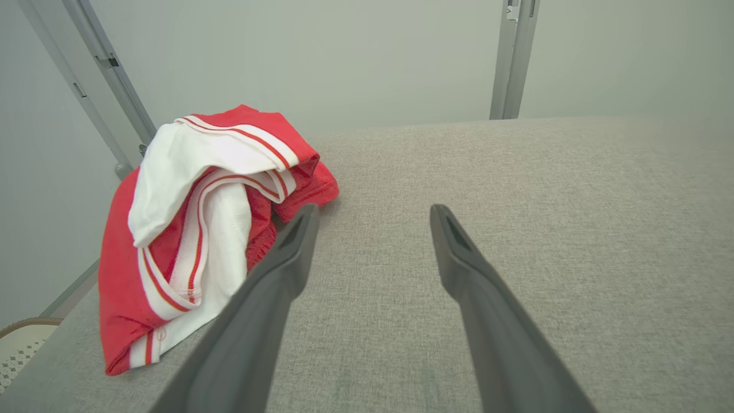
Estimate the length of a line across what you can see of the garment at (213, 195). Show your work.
Actual span ~ 18.9 cm
Edge pixels: (99, 309), (287, 123)
Span in pixels = sqrt((287 - 99)**2 + (309 - 123)**2) = 264 px
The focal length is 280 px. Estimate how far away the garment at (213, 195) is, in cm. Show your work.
Distance = focal length * actual span / span in pixels = 280 * 18.9 / 264 = 20.0 cm
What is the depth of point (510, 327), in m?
0.06
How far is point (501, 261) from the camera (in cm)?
20.5
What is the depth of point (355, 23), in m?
0.62
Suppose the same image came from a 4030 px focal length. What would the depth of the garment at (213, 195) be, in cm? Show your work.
Distance = focal length * actual span / span in pixels = 4030 * 18.9 / 264 = 288.5 cm
